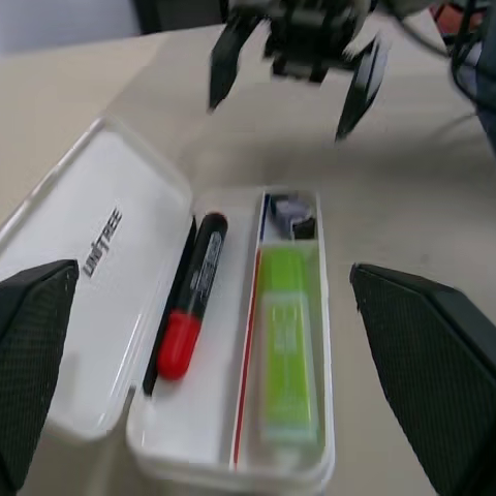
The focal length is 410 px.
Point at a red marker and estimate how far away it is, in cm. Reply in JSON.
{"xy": [185, 319], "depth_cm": 21.5}
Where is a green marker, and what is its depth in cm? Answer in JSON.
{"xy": [288, 417], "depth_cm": 17.5}
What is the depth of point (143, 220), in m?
0.239
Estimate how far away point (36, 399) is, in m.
0.074
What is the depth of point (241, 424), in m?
0.183
